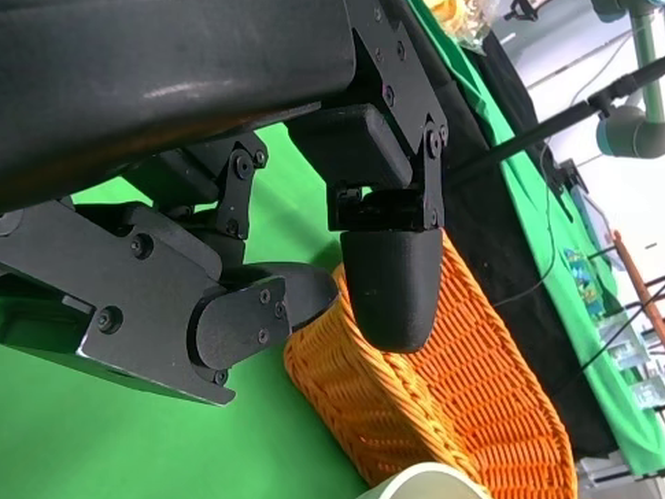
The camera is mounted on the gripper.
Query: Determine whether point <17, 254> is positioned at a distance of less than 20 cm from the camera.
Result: Yep.
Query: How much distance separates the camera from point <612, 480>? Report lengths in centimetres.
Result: Roughly 97.8 cm.
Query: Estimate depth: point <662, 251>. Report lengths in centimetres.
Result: Its depth is about 195.3 cm.
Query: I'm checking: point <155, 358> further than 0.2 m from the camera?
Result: Nope.
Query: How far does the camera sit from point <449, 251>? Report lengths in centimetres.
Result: The camera is 44.4 cm from point <449, 251>.
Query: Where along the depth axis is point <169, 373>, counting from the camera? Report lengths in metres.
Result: I'd say 0.096 m.
